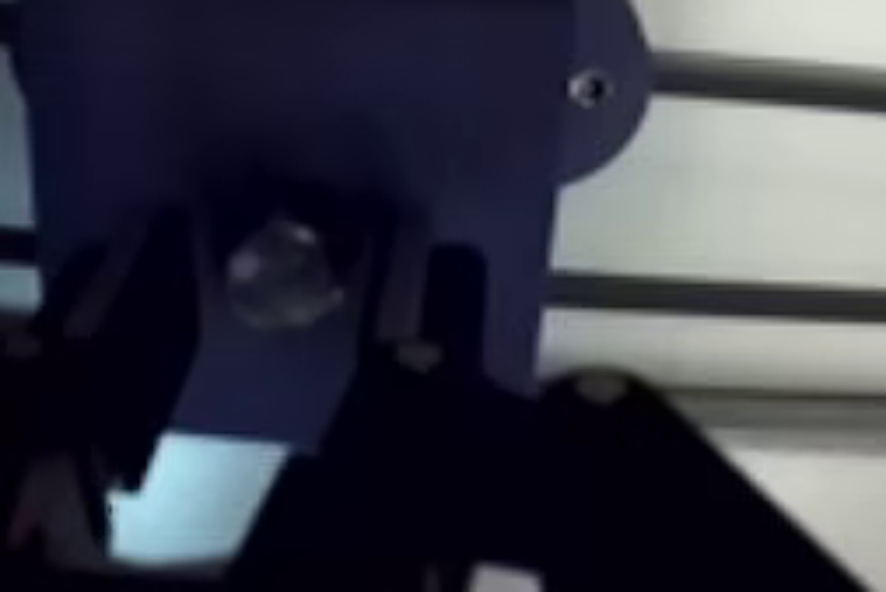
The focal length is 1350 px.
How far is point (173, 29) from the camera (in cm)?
16.7
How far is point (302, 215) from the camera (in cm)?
17.6
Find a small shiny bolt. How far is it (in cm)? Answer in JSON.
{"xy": [281, 274], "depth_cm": 17.2}
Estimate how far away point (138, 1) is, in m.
0.165
